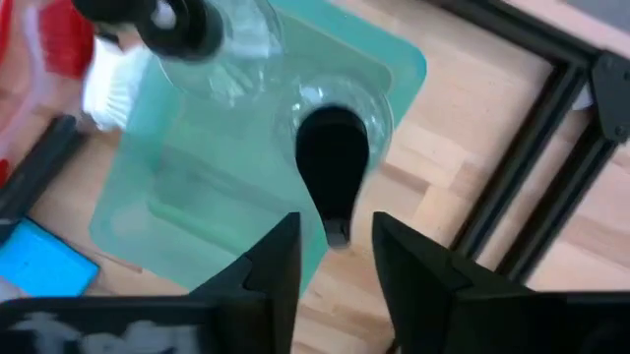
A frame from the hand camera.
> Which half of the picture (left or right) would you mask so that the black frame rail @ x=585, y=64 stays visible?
left
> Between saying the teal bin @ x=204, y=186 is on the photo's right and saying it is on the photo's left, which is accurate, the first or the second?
the second
